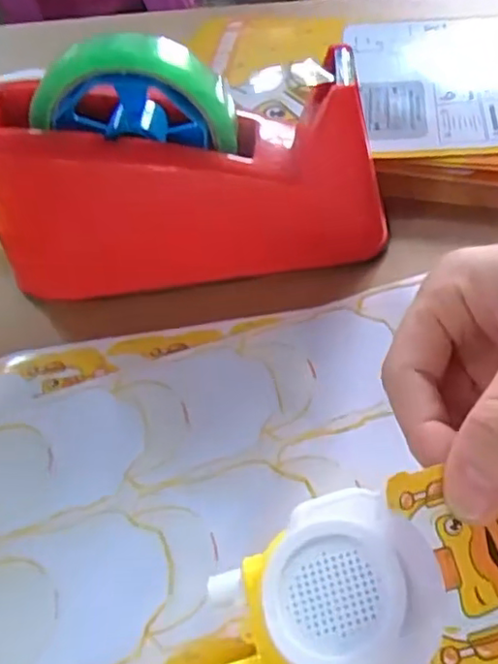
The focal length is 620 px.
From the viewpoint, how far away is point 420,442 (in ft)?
0.615

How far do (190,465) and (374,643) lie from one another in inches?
4.20

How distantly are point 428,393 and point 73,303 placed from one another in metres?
0.216

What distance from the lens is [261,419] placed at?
277 mm

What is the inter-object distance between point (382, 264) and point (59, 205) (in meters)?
0.164

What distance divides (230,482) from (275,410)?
0.120 feet

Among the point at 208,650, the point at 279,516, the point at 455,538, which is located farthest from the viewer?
the point at 279,516

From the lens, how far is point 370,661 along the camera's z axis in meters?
0.186

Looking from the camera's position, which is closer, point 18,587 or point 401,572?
point 401,572

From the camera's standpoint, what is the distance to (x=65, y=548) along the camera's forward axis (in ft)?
0.850

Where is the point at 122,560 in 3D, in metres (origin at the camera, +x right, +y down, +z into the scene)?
(-0.048, 0.087, 0.252)

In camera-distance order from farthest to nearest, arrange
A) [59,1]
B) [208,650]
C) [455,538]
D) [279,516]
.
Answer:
[59,1], [279,516], [208,650], [455,538]

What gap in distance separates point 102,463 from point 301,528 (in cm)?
10.3

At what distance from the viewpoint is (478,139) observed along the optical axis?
1.103 feet

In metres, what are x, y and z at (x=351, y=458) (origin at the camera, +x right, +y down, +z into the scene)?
(0.043, 0.052, 0.260)

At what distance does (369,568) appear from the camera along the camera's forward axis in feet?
0.659

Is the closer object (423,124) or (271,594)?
(271,594)

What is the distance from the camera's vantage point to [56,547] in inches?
10.23

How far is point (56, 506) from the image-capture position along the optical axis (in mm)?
269

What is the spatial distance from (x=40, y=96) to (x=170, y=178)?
0.067m

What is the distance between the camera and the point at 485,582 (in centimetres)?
17.0

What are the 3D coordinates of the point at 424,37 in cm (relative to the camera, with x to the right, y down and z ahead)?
(12.7, -21.3, 42.5)

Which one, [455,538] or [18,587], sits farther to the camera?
[18,587]
